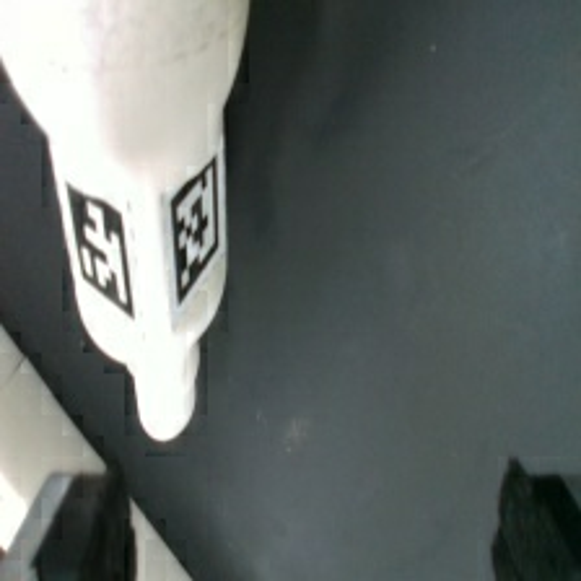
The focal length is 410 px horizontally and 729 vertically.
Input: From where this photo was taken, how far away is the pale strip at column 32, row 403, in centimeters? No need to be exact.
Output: 17 cm
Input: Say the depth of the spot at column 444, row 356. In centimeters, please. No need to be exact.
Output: 16 cm
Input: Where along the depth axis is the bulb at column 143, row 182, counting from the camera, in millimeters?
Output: 99 mm
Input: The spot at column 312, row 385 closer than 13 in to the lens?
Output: Yes
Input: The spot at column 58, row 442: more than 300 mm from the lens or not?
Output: No
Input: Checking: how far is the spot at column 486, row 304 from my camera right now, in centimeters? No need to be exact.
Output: 15 cm
